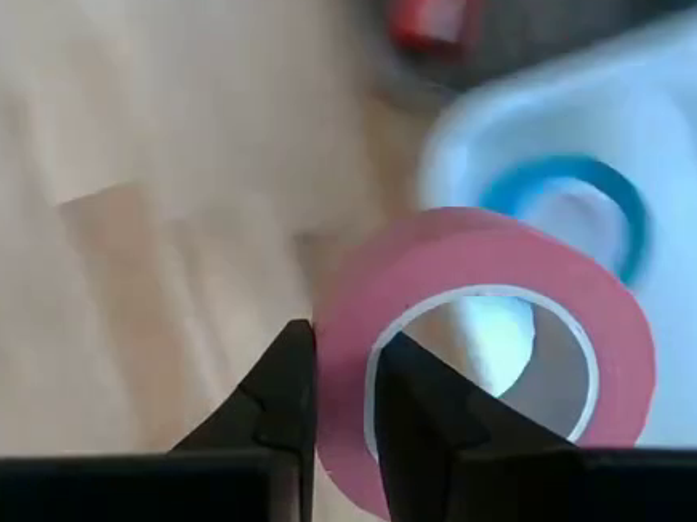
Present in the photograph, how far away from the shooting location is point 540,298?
9.6 centimetres

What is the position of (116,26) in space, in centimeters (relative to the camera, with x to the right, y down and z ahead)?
(-9.9, -10.0, 20.7)

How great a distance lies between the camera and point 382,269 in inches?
3.60

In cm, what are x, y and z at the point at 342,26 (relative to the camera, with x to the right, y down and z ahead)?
(-0.3, -9.9, 21.6)

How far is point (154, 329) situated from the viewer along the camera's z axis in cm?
22.5

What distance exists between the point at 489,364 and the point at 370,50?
0.474ft

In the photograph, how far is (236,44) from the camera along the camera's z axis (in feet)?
0.699

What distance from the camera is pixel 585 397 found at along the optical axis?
103mm

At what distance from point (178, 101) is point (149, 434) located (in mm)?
151

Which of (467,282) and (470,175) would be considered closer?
(467,282)

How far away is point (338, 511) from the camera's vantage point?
245 millimetres

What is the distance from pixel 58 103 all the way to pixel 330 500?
0.218 meters

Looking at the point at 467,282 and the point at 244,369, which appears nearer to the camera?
the point at 467,282

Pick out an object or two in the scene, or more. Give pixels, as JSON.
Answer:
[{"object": "pink ring-shaped tape roll", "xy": [489, 348]}]

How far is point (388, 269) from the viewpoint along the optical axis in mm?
90

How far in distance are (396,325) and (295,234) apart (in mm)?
140

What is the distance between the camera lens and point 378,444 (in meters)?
0.091

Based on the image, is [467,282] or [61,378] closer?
[467,282]
